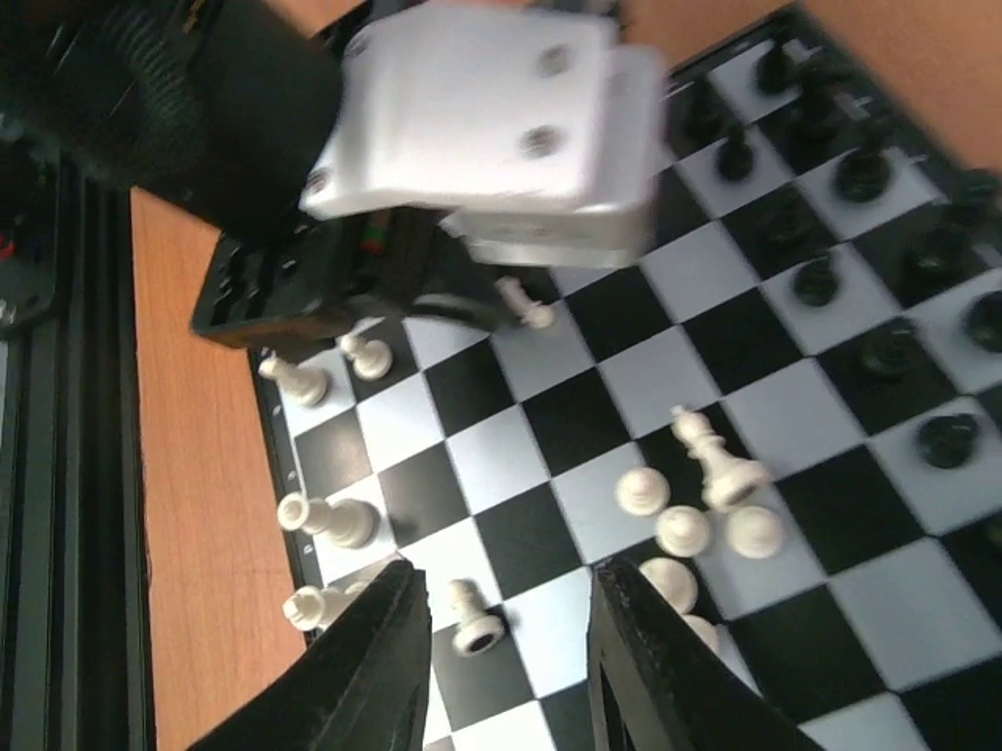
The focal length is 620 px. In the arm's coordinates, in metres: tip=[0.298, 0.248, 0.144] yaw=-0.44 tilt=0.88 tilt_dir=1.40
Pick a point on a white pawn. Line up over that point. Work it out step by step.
White pawn: pixel (731, 477)
Spot straight below the gripper: (617, 611)
Gap right in the image ≈ 0.039 m
Gap up in the image ≈ 0.037 m
Image right, in the arm's axes = (cos(yaw), sin(yaw)) = (cos(-0.44), sin(-0.44)) = (0.905, -0.426)
Image up, in the arm's axes = (-sin(yaw), cos(yaw)) = (0.426, 0.905)
Move = gap right × image right + gap up × image up = 0.039 × (0.905, -0.426) + 0.037 × (0.426, 0.905) = (0.051, 0.017) m
Goal = tip + move = (0.298, 0.248) + (0.051, 0.017) = (0.349, 0.265) m
Distance to move = √(0.051² + 0.017²) = 0.054 m
Lined up to begin with (within 0.02 m)? 0.054 ≥ 0.02, so no
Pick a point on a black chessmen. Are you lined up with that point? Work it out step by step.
Black chessmen: pixel (947, 437)
Spot straight below the gripper: (617, 611)
Gap right in the image ≈ 0.098 m
Gap up in the image ≈ 0.046 m
Image right, in the arm's axes = (cos(yaw), sin(yaw)) = (cos(-0.44), sin(-0.44)) = (0.905, -0.426)
Image up, in the arm's axes = (-sin(yaw), cos(yaw)) = (0.426, 0.905)
Move = gap right × image right + gap up × image up = 0.098 × (0.905, -0.426) + 0.046 × (0.426, 0.905) = (0.108, 0.000) m
Goal = tip + move = (0.298, 0.248) + (0.108, 0.000) = (0.406, 0.248) m
Distance to move = √(0.108² + 0.000²) = 0.108 m
Lined up (within 0.02 m)? 0.108 ≥ 0.02, so no
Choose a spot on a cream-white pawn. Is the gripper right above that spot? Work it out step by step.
Cream-white pawn: pixel (370, 359)
Spot straight below the gripper: (617, 611)
Gap right in the image ≈ -0.093 m
Gap up in the image ≈ 0.096 m
Image right, in the arm's axes = (cos(yaw), sin(yaw)) = (cos(-0.44), sin(-0.44)) = (0.905, -0.426)
Image up, in the arm's axes = (-sin(yaw), cos(yaw)) = (0.426, 0.905)
Move = gap right × image right + gap up × image up = -0.093 × (0.905, -0.426) + 0.096 × (0.426, 0.905) = (-0.043, 0.126) m
Goal = tip + move = (0.298, 0.248) + (-0.043, 0.126) = (0.255, 0.374) m
Distance to move = √((-0.043)² + 0.126²) = 0.133 m
Lined up (within 0.02 m)? 0.133 ≥ 0.02, so no
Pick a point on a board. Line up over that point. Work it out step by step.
Board: pixel (492, 446)
Spot straight below the gripper: (617, 611)
Gap right in the image ≈ -0.042 m
Gap up in the image ≈ 0.057 m
Image right, in the arm's axes = (cos(yaw), sin(yaw)) = (cos(-0.44), sin(-0.44)) = (0.905, -0.426)
Image up, in the arm's axes = (-sin(yaw), cos(yaw)) = (0.426, 0.905)
Move = gap right × image right + gap up × image up = -0.042 × (0.905, -0.426) + 0.057 × (0.426, 0.905) = (-0.014, 0.069) m
Goal = tip + move = (0.298, 0.248) + (-0.014, 0.069) = (0.284, 0.317) m
Distance to move = √((-0.014)² + 0.069²) = 0.070 m
Lined up to begin with (within 0.02 m)? 0.070 ≥ 0.02, so no
